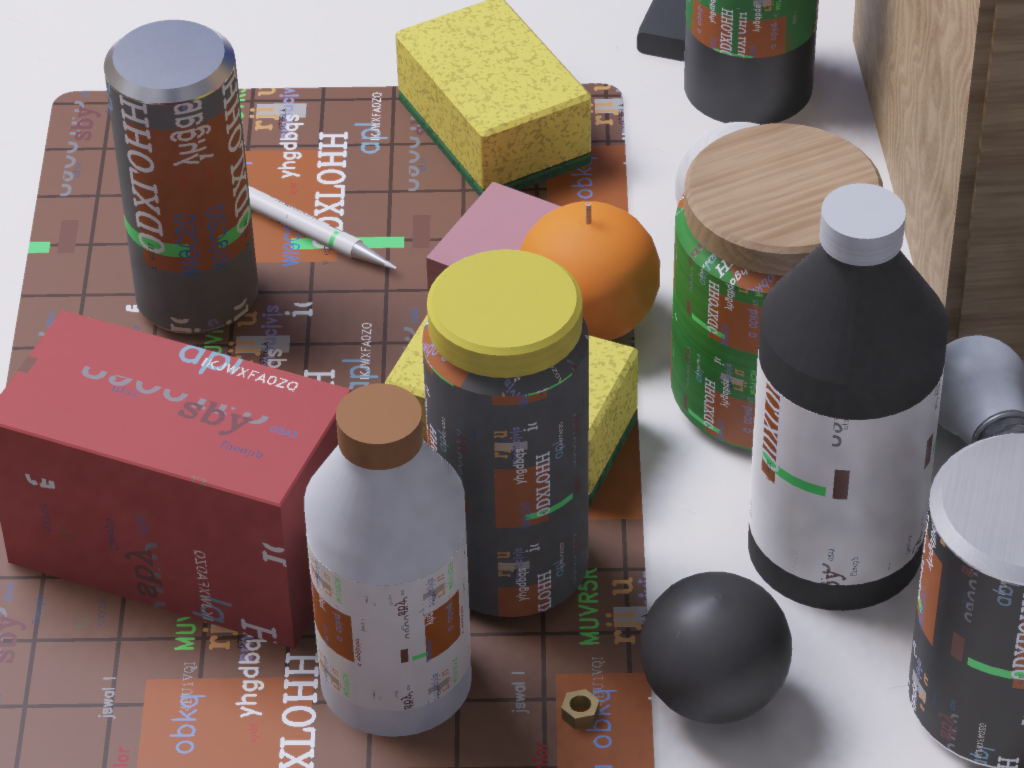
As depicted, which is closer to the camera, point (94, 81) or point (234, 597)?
point (234, 597)

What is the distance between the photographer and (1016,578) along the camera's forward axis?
3.453 feet

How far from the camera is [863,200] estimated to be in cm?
109.0

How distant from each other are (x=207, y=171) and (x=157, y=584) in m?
0.175

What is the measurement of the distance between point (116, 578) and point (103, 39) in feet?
1.178

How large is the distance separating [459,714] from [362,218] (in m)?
0.288

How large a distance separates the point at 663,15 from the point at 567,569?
0.363m

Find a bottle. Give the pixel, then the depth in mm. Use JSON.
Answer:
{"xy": [388, 569], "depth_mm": 1077}

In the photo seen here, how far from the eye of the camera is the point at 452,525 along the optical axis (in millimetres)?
1082

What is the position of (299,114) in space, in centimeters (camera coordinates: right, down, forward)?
(-9.8, -12.4, 140.5)

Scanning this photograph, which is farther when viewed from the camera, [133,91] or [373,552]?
[133,91]

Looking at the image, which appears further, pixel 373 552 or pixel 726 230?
pixel 726 230

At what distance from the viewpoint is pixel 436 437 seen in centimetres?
112.7

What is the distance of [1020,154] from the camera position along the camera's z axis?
1203 millimetres

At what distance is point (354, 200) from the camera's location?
1361 millimetres

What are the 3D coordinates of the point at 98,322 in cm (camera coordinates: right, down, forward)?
(-16.1, -2.4, 118.8)

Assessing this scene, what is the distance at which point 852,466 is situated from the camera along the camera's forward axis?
1.128 meters

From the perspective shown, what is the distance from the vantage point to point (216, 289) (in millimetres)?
1281

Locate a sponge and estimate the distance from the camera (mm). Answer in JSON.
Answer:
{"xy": [493, 97], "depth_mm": 1348}
